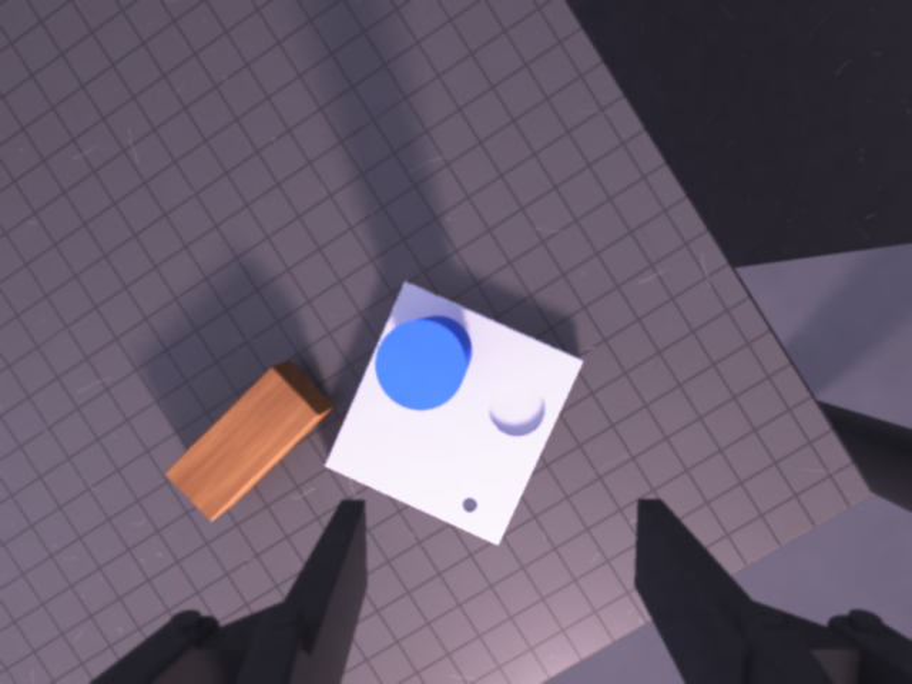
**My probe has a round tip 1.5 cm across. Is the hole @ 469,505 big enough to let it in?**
Nope

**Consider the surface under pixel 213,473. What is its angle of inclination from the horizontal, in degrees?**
0

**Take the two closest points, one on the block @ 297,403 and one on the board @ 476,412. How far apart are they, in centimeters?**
0.8

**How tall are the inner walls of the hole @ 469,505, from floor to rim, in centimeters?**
0.5

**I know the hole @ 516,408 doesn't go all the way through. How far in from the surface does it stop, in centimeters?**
0.3

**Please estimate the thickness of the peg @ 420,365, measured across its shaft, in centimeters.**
3.1

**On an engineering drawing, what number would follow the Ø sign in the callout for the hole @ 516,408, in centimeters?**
2.5

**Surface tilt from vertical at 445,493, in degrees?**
90

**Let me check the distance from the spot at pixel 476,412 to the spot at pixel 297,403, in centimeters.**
7.8

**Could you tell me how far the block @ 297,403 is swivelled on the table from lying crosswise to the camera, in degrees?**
44

